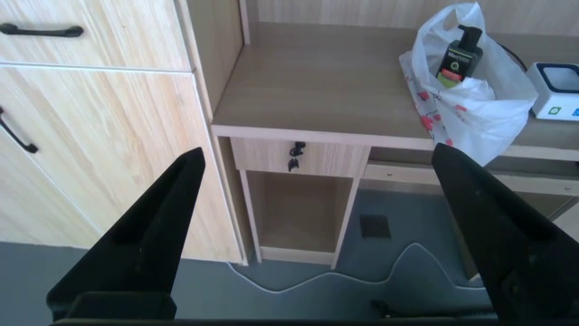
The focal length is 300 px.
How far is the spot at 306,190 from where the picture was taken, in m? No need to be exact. 1.14 m
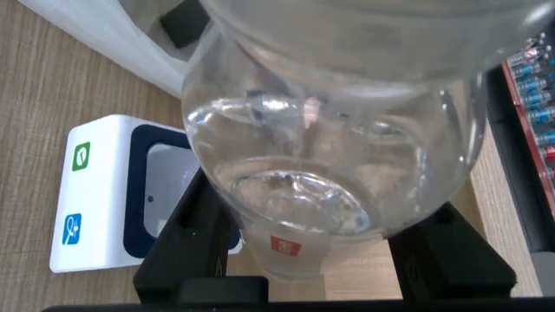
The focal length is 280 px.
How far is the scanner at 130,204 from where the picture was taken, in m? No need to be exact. 0.17 m
